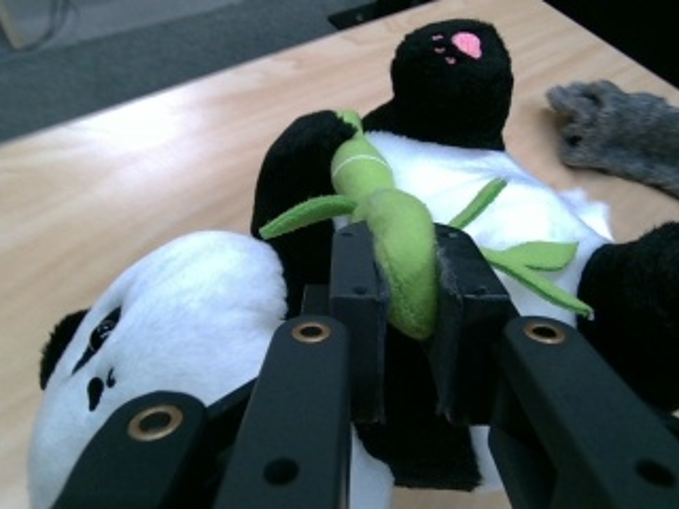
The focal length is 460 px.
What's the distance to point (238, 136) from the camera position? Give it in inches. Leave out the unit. 13.9
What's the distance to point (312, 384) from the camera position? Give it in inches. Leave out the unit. 2.4
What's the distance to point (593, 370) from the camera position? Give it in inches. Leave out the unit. 2.5
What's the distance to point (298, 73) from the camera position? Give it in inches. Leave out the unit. 15.9
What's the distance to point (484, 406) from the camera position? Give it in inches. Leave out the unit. 3.2
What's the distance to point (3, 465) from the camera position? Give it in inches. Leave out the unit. 8.6
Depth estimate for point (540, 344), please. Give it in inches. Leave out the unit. 2.7
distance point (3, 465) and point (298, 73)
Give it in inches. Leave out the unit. 13.4
